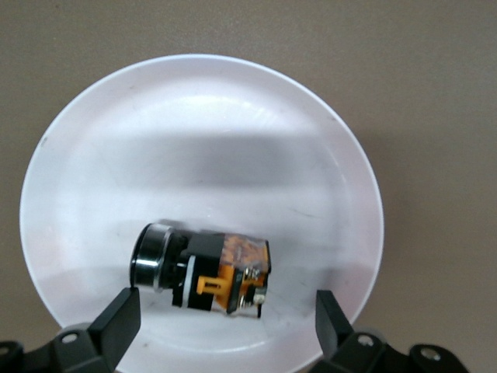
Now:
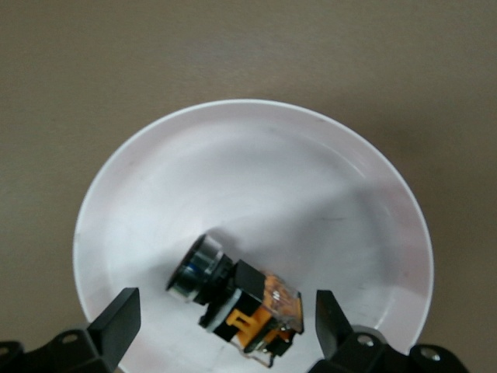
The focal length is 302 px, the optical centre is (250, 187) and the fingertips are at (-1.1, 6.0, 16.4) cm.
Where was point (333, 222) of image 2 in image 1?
[302, 216]
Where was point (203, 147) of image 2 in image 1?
[209, 102]
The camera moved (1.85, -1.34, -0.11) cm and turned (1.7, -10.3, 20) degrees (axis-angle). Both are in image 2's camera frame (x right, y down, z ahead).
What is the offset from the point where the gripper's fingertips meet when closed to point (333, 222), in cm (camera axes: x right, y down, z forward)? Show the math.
Match in image 1: (302, 216)
Lens distortion: small
Corrected for the turn = (302, 216) rotated by (-1.7, 10.3, -20) degrees = (368, 196)
Parallax in x = 368 - 333 = 35 px
Pixels from centre = 368 - 250 = 118 px
Depth = (focal length * move right - pixels from centre * move ahead) / parallax = (302 * 1.85 - 118 * (-0.11)) / 35 = (558.7 - (-12.98)) / 35 = 571.68 / 35 = 16.3 cm
Right of the camera = (x - centre x) * depth / focal length = (333 - 250) * 16.3 / 302 = 4.5 cm
Down from the camera = (y - centre y) * depth / focal length = (222 - 187) * 16.3 / 302 = 1.9 cm
From the fingertips = (right, down, depth) - fingertips = (4.5, 1.9, 16.3) - (-1.1, 6.0, 16.4) = (5.6, -4.1, -0.1) cm
Is that point where the fingertips would close? no
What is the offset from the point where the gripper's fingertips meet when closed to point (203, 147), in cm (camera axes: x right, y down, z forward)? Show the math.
Match in image 1: (209, 102)
Lens distortion: small
Corrected for the turn = (209, 102) rotated by (-1.7, 10.3, -20) degrees = (238, 122)
Parallax in x = 238 - 203 = 35 px
Pixels from centre = 238 - 250 = -12 px
Depth = (focal length * move right - pixels from centre * move ahead) / parallax = (302 * 1.85 - (-12) * (-0.11)) / 35 = (558.7 - 1.32) / 35 = 557.38 / 35 = 15.9 cm
Right of the camera = (x - centre x) * depth / focal length = (203 - 250) * 15.9 / 302 = -2.5 cm
Down from the camera = (y - centre y) * depth / focal length = (147 - 187) * 15.9 / 302 = -2.1 cm
From the fingertips = (right, down, depth) - fingertips = (-2.5, -2.1, 15.9) - (-1.1, 6.0, 16.4) = (-1.4, -8.1, -0.5) cm
Is that point where the fingertips would close? no
